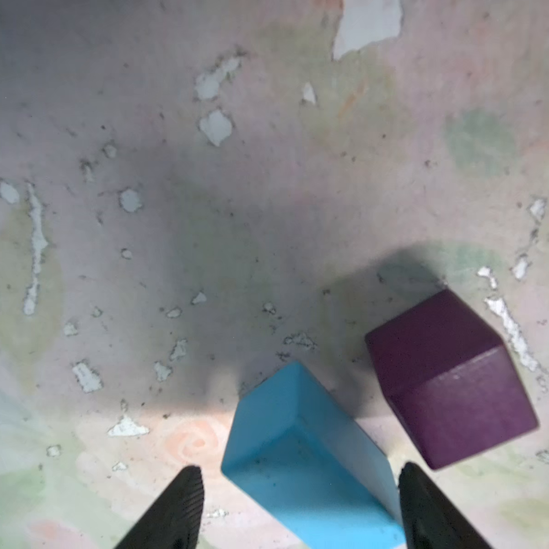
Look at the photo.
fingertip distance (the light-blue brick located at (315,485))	1.1 centimeters
